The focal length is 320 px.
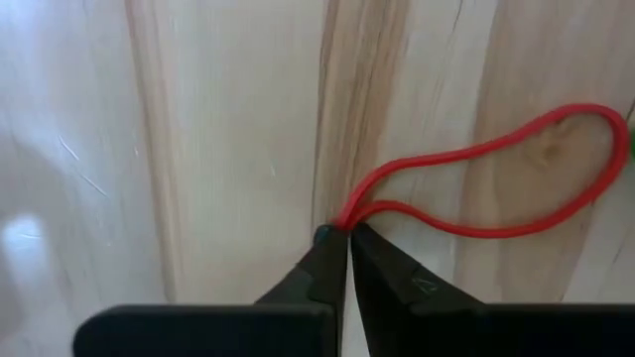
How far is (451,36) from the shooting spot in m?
0.07

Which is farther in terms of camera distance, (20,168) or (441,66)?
(20,168)

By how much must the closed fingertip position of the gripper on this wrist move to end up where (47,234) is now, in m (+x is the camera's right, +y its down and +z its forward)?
(-0.110, 0.000, 0.007)

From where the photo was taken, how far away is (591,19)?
0.07m

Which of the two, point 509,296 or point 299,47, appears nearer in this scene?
point 299,47

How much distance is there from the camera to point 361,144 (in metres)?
0.09

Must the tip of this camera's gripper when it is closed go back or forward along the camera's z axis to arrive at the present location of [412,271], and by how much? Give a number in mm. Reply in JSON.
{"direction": "back", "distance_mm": 38}

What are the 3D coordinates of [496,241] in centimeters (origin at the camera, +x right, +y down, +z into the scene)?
(5.2, 1.8, 9.4)

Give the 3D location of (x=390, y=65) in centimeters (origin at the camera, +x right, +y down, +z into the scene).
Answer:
(1.7, -2.9, 8.0)

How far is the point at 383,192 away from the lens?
0.09m

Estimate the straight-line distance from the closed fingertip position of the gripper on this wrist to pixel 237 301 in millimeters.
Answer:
48

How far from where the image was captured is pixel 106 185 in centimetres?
10.5

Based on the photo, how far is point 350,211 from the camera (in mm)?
95

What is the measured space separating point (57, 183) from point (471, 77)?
0.13m

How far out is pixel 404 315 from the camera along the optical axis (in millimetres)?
57

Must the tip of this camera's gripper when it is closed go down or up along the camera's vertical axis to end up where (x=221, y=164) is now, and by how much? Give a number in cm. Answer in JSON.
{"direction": "up", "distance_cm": 2.4}

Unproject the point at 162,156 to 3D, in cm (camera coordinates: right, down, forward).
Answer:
(-4.8, -0.8, 9.8)

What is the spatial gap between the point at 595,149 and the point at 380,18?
6.4cm

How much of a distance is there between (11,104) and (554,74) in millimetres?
152

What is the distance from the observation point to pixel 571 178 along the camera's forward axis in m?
0.08

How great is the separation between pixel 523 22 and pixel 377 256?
0.06m

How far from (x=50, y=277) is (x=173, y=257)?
0.186ft

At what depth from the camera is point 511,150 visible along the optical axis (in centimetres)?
8.4

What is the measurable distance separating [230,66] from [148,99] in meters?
0.03
